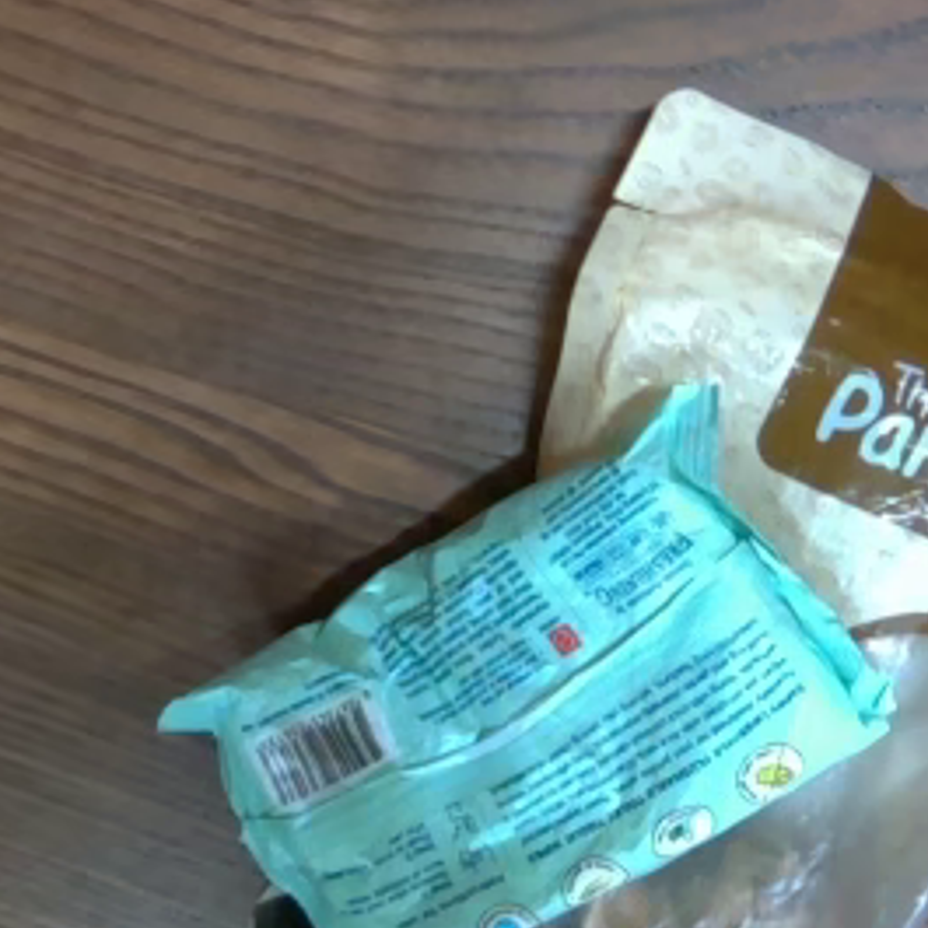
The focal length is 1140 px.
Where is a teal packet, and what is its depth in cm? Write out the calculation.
Position in the image: (586, 681)
Edge pixels: (273, 877), (779, 562)
Size in the image = √((779 - 273)² + (877 - 562)²) = 596 px
Physical size ≈ 11.3 cm
Distance = focal length × physical size / size in the image = 1140 × 11.3 / 596 = 21.6 cm
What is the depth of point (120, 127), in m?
0.251
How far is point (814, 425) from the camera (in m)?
0.213
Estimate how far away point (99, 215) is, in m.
0.254
